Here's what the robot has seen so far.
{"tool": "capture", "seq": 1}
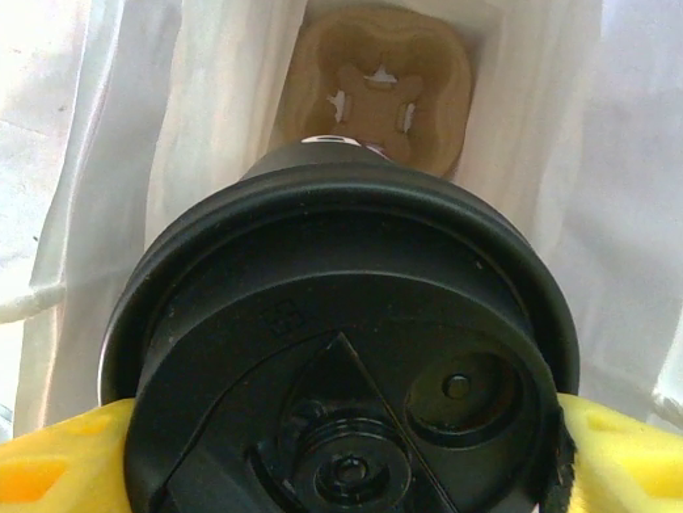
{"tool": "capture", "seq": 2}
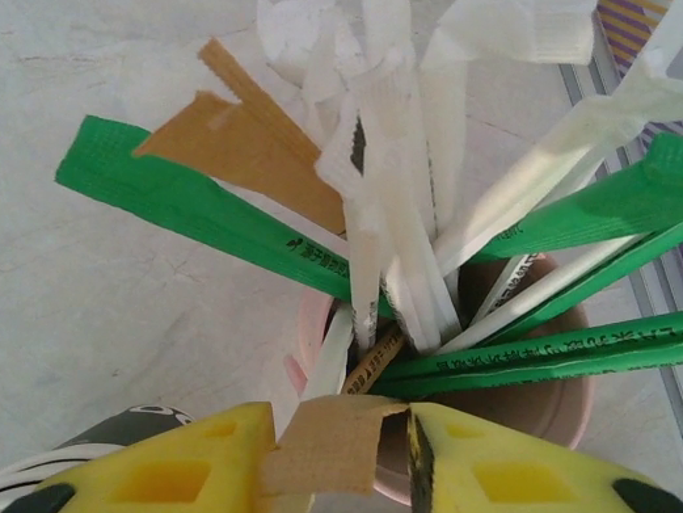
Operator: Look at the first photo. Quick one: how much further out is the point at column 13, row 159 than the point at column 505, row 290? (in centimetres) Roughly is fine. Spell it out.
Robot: Twenty-seven centimetres.
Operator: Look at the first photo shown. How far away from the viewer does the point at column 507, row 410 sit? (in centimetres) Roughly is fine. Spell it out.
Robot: Eight centimetres.
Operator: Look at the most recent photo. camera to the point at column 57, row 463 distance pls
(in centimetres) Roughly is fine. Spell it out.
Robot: Thirteen centimetres.
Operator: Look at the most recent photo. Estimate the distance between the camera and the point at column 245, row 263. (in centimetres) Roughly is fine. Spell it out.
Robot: Twenty-seven centimetres.
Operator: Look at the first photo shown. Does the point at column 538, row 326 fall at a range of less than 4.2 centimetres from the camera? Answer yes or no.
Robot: No.
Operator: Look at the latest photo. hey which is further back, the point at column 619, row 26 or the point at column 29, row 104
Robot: The point at column 619, row 26.
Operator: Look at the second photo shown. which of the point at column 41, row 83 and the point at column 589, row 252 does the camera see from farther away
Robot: The point at column 41, row 83.
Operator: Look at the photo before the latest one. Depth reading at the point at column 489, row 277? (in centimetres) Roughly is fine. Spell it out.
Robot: Eight centimetres.
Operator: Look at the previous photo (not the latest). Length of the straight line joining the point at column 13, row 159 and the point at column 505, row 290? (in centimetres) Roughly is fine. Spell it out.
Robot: Thirty-eight centimetres.
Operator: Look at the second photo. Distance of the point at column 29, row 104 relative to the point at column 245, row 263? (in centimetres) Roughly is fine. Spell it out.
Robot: Fourteen centimetres.
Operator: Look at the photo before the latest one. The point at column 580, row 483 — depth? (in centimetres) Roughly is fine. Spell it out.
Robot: Seven centimetres.
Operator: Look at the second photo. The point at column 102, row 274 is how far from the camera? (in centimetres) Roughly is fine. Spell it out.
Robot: Twenty-six centimetres.
